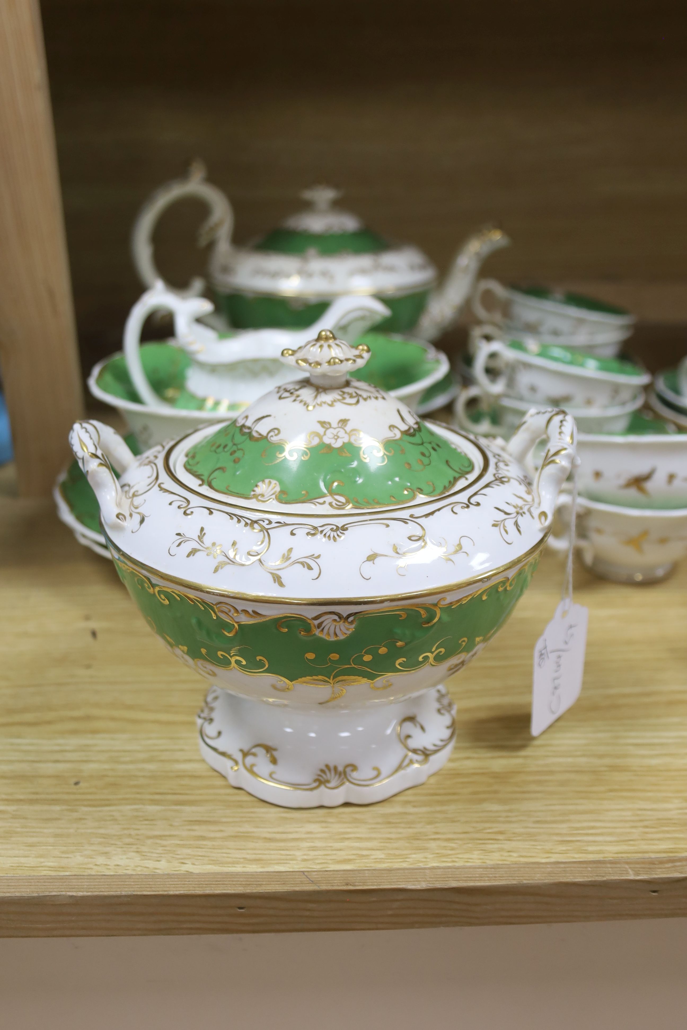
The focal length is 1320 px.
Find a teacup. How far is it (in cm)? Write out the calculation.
Location: (515, 412)
Opposite edges: (453, 410), (630, 416)
Span in pixels = √((630 - 453)² + (416 - 410)²) = 177 px
Real span ≈ 9.8 cm
Depth = focal length × real span / span in pixels = 1320 × 9.8 / 177 = 73.1 cm
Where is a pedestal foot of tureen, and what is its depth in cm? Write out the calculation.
Location: (325, 748)
Opposite edges: (200, 748), (451, 746)
Span in pixels = √((451 - 200)² + (748 - 746)²) = 251 px
Real span ≈ 9.5 cm
Depth = focal length × real span / span in pixels = 1320 × 9.5 / 251 = 50.0 cm
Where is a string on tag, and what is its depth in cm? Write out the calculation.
Location: (571, 546)
Opposite edges: (567, 614), (577, 457)
Span in pixels = √((577 - 567)² + (614 - 457)²) = 157 px
Real span ≈ 6.2 cm
Depth = focal length × real span / span in pixels = 1320 × 6.2 / 157 = 52.1 cm
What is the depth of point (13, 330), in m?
0.698
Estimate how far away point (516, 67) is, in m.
0.900
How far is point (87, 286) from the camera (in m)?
0.963
